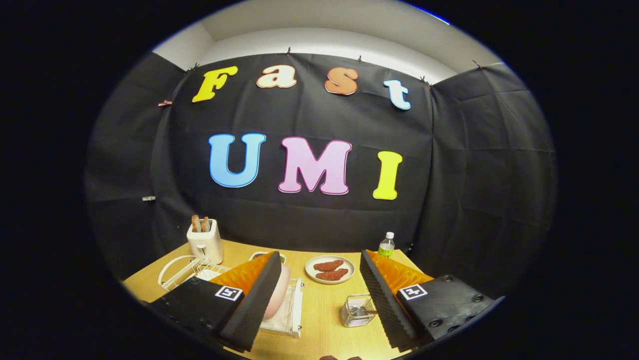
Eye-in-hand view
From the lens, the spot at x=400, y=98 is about 81.7 centimetres away.
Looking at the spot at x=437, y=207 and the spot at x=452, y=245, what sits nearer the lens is the spot at x=452, y=245.
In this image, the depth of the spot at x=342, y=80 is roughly 75.0 centimetres.
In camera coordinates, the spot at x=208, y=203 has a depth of 69.9 centimetres.
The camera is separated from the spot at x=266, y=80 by 68.1 centimetres.
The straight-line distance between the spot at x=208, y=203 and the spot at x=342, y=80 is 107.4 centimetres.
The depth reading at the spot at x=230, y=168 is 69.8 centimetres.
